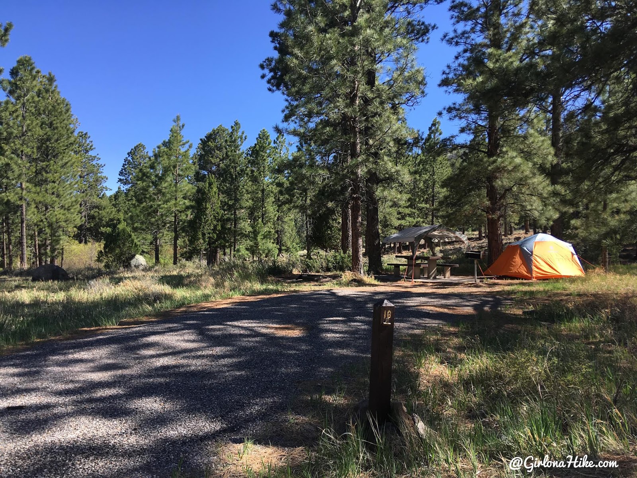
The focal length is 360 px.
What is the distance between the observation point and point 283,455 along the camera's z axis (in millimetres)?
2711

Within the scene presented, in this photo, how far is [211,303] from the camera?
9.75 metres

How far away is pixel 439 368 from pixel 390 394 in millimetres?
1409

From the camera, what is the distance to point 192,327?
6.55 meters

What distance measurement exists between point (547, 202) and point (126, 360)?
1581cm

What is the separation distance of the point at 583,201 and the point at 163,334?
8803 millimetres

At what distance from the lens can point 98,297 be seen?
1120 cm

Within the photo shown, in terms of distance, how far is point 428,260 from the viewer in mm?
15773

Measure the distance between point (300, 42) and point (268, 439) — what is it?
12427mm

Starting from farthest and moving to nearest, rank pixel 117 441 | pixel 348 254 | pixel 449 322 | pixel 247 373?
pixel 348 254 → pixel 449 322 → pixel 247 373 → pixel 117 441

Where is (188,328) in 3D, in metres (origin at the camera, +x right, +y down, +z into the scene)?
(-2.30, 1.60, 6.43)

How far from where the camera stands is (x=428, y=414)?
3.17 m

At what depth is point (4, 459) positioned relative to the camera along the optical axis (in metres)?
2.54

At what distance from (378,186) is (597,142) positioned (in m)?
8.95

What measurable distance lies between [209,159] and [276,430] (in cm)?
3737

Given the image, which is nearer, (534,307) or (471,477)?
(471,477)

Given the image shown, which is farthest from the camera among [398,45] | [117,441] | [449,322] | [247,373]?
[398,45]

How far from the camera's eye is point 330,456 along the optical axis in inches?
102

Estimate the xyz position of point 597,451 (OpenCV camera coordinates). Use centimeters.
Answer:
(180, 137, 233)

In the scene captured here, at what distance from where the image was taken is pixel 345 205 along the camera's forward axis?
14.9m

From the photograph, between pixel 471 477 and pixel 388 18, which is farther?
pixel 388 18

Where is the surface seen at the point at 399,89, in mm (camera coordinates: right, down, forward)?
(2938, -5407, 13109)
